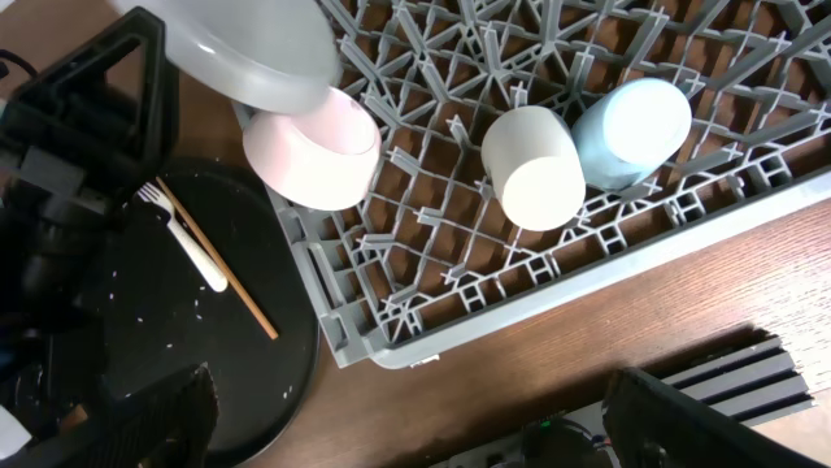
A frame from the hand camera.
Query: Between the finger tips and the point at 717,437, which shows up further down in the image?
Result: the point at 717,437
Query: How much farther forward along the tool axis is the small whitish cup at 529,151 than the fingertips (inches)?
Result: 8.5
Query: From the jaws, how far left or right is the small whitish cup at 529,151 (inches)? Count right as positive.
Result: +3.1
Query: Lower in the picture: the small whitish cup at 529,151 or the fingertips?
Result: the fingertips
